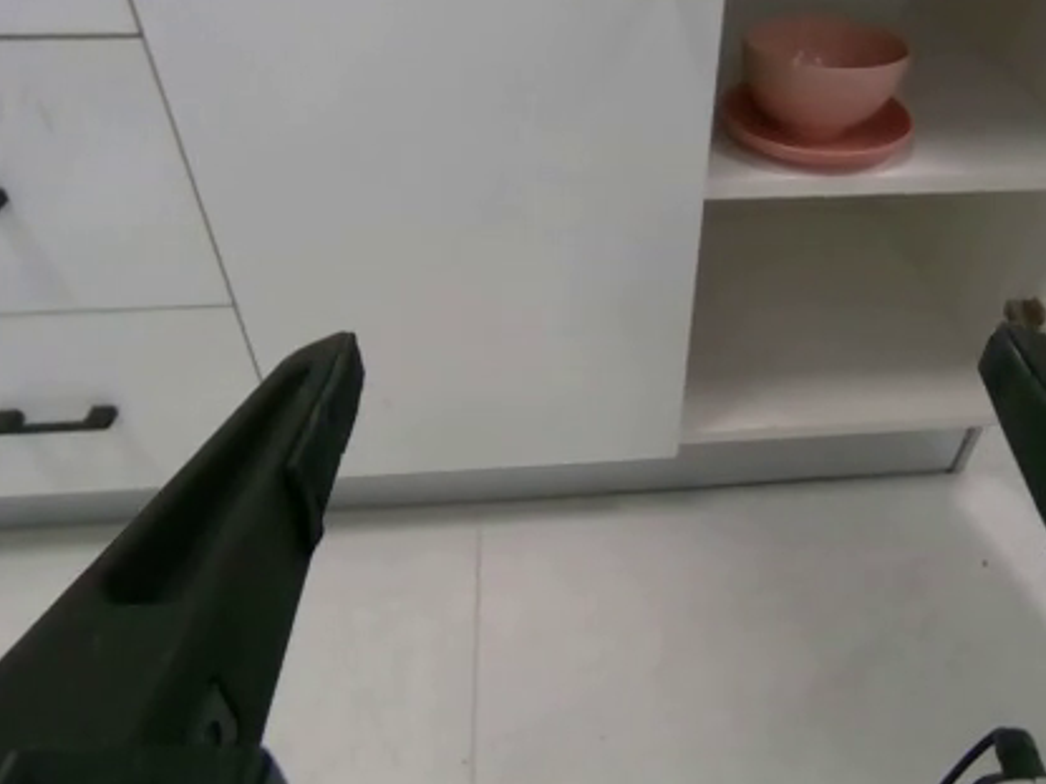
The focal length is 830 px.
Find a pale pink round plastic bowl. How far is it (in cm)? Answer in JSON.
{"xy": [833, 71], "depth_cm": 66.0}
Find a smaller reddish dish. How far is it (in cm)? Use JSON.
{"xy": [878, 139], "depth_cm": 70.0}
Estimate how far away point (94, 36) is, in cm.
53.0
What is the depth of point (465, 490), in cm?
90.0
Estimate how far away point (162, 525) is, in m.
0.088
